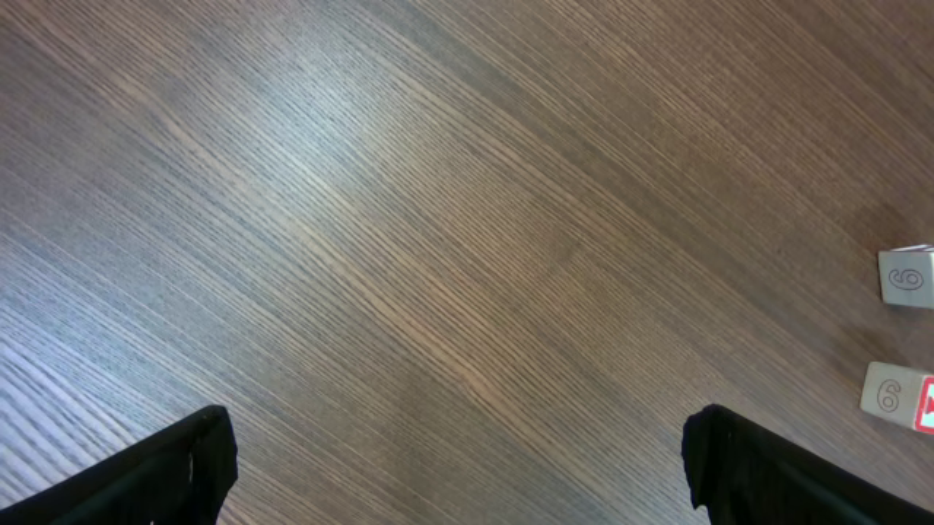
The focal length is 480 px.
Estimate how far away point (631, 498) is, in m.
0.263
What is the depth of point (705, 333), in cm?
26.6
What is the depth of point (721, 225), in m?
0.266
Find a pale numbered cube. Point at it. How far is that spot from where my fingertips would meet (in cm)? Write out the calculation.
Where the fingertips would meet: at (464, 431), depth ≈ 9.5 cm
Pale numbered cube: at (907, 263), depth ≈ 25.4 cm
Forward = object depth - fingertip depth = 25.4 - 9.5 = 15.9 cm
Right of the fingertips ≈ 23.8 cm
Down from the fingertips ≈ -3.4 cm
Straight-line distance = sqrt(forward^2 + right^2 + down^2) = sqrt(15.9^2 + 23.8^2 + (-3.4)^2) = 28.8 cm
